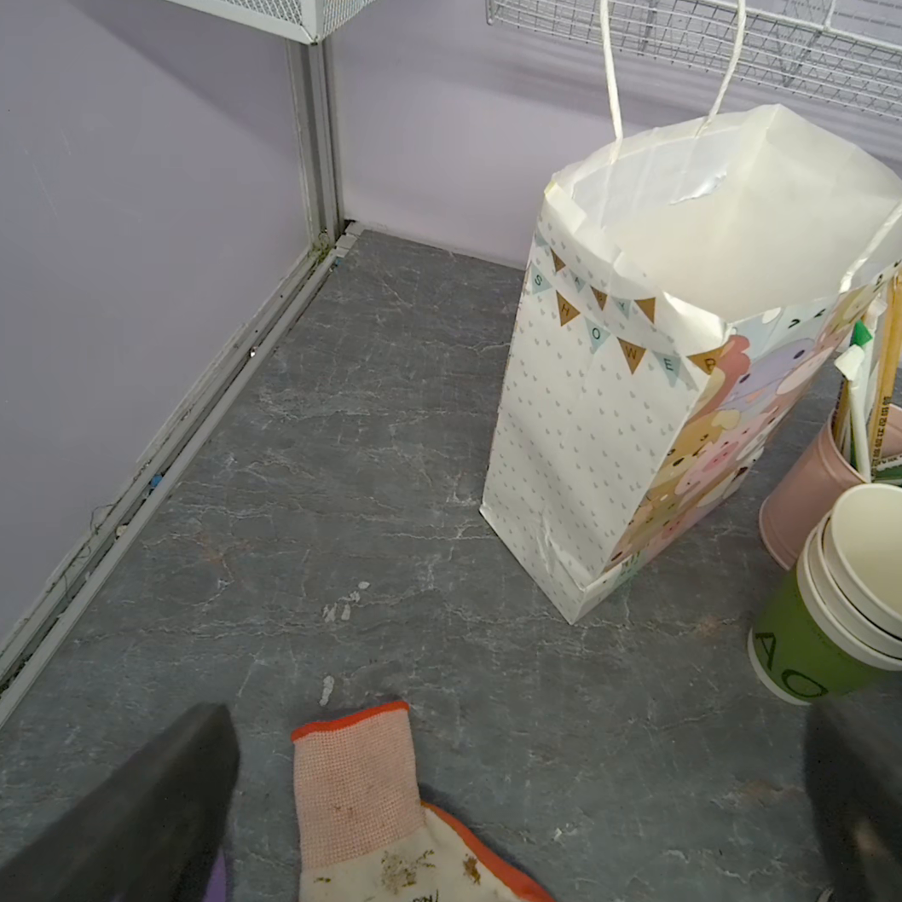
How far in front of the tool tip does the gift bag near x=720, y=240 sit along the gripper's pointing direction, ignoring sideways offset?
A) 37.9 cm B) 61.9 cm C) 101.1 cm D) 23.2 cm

A

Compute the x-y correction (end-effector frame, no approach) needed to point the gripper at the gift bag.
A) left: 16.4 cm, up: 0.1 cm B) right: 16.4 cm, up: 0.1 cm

B

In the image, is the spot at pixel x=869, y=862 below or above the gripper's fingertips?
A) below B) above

A

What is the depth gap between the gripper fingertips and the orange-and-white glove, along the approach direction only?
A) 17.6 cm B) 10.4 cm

B

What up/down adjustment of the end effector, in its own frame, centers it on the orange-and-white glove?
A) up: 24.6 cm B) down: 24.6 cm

B

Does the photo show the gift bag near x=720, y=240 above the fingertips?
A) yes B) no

A

